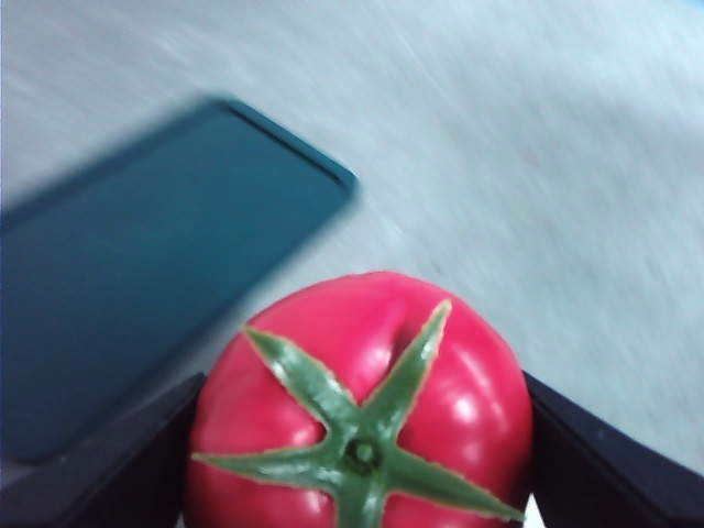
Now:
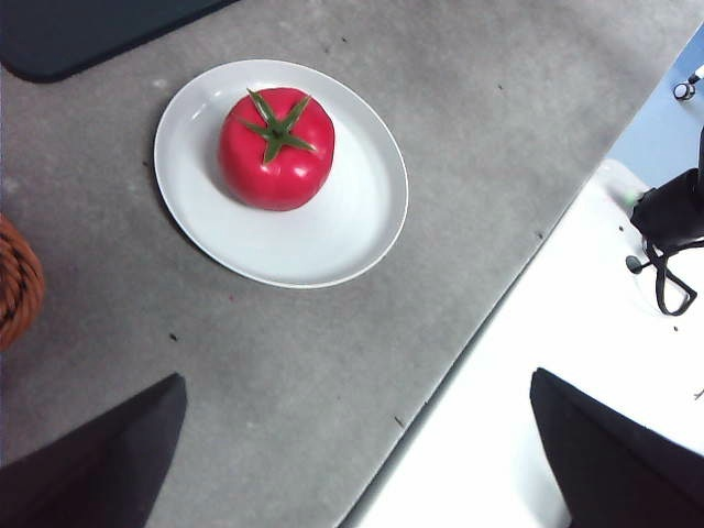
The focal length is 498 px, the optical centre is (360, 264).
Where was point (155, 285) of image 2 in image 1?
out of view
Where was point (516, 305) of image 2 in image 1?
out of view
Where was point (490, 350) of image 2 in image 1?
out of view
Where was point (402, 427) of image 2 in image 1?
out of view
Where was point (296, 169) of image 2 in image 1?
out of view
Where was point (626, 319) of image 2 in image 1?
out of view
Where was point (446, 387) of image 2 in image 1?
out of view
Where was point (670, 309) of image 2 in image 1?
out of view
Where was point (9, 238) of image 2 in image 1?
out of view
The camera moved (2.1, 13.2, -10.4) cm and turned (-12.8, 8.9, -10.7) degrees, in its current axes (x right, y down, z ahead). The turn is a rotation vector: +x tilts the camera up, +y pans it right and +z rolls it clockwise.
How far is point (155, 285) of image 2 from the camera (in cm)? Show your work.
Match in image 1: out of view, so can't triangulate
Estimated depth ≈ 32.1 cm
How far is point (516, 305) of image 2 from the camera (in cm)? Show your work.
Match in image 1: out of view, so can't triangulate
Estimated depth ≈ 42.0 cm
